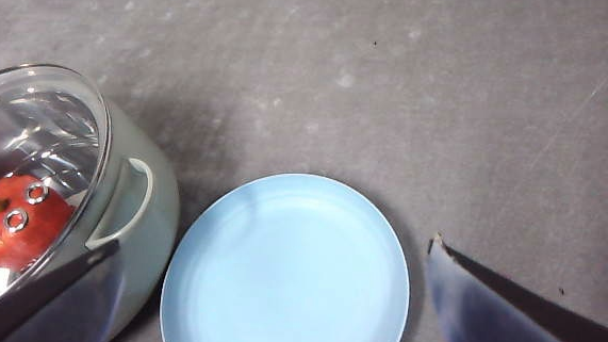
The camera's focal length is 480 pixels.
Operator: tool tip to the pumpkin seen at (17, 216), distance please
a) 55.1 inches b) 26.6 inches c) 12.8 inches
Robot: c
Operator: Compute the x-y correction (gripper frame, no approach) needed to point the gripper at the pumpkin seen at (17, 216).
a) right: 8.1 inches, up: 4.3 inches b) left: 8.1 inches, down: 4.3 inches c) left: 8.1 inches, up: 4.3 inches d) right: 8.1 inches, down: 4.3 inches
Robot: b
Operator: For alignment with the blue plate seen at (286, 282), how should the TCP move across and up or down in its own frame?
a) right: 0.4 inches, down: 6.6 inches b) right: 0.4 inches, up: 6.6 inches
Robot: a
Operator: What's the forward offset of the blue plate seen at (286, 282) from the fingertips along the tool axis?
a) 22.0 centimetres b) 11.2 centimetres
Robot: a
